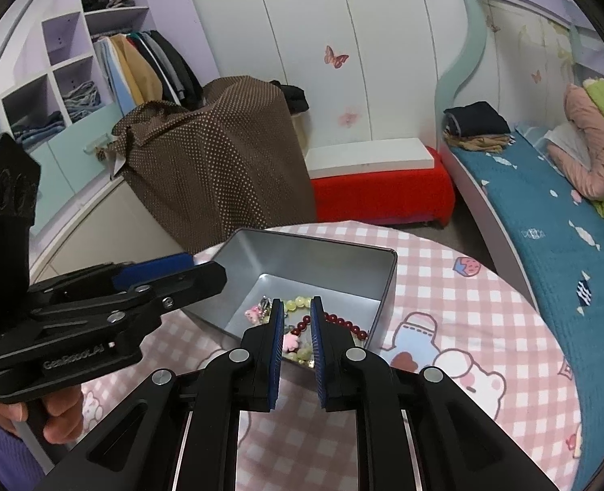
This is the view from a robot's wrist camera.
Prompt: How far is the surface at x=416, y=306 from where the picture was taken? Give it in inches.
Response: Roughly 7.8 in

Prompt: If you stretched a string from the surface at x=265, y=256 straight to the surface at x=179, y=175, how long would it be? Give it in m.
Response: Roughly 0.646 m

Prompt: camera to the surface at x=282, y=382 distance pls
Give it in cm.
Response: Roughly 17.8 cm

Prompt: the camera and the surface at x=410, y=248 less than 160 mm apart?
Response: No

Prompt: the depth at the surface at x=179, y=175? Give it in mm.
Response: Roughly 721 mm

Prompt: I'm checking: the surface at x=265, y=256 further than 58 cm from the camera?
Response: No

